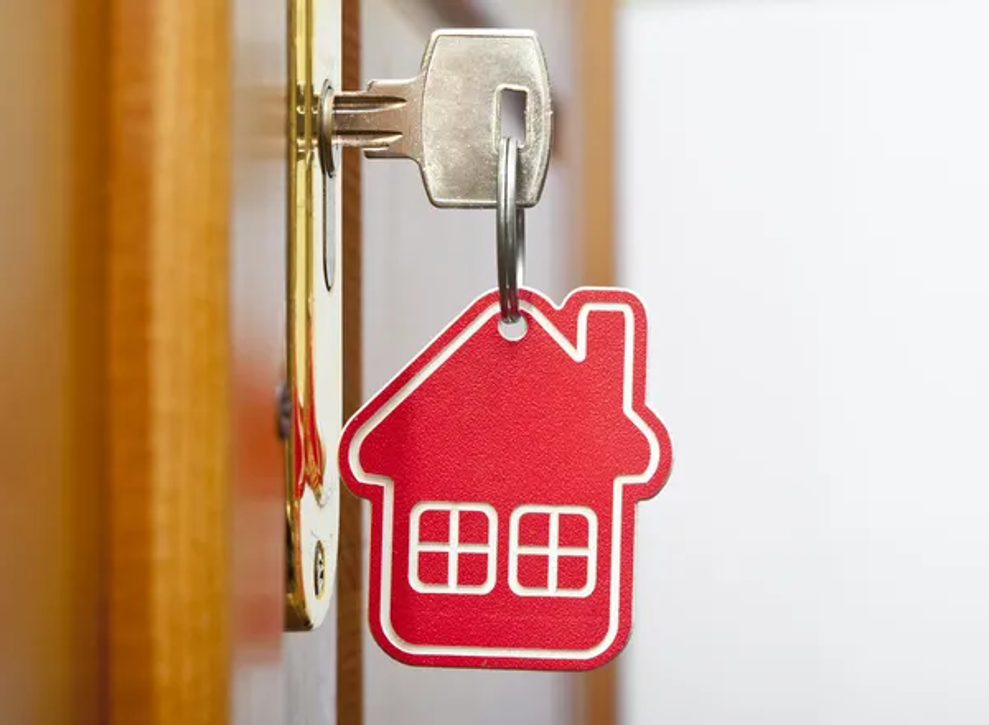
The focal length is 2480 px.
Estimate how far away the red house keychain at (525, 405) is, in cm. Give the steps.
Edge pixels: (509, 139), (383, 651)
Actual size ≈ 7.3 cm
Apparent size = √((509 − 383)² + (651 − 139)²) = 527 px
Depth = focal length × actual size / apparent size = 2480 × 7.3 / 527 = 34.4 cm
